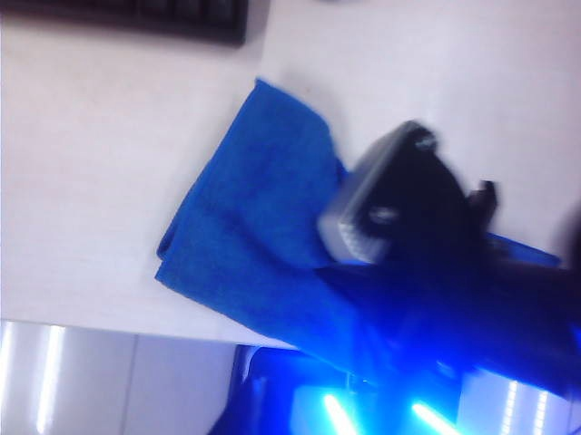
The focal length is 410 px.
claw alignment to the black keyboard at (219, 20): left by 0.042 m, then up by 0.063 m
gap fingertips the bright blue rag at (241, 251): 0.181 m
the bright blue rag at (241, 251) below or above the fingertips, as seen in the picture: above
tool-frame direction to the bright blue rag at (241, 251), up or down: down
